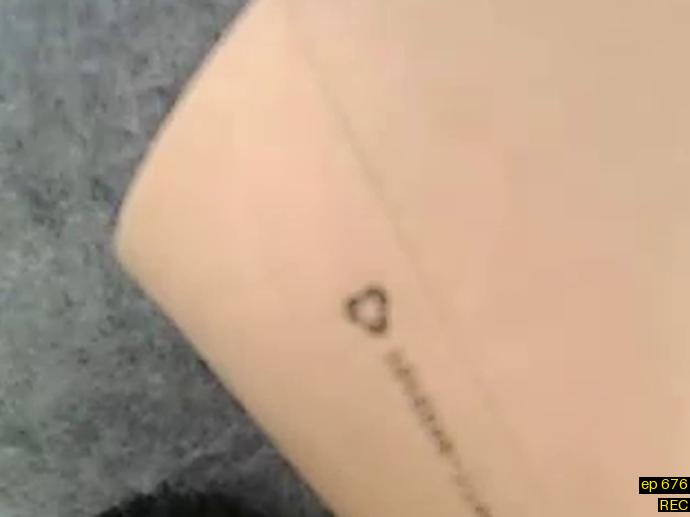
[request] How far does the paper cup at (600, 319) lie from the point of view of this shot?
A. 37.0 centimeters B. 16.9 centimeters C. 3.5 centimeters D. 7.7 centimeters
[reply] D
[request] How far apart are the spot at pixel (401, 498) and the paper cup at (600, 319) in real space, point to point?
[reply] 2.4 centimeters
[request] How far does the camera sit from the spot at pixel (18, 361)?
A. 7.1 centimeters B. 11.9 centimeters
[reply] B
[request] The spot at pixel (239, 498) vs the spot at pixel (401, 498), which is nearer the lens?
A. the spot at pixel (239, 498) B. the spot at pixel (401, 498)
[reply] B
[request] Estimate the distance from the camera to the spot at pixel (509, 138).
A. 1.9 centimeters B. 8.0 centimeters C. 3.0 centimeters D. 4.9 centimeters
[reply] B
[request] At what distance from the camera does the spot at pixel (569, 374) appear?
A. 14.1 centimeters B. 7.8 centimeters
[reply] B
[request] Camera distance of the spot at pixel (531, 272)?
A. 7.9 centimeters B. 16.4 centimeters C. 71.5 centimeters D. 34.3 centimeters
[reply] A
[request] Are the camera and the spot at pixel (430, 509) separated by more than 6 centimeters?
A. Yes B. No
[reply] A
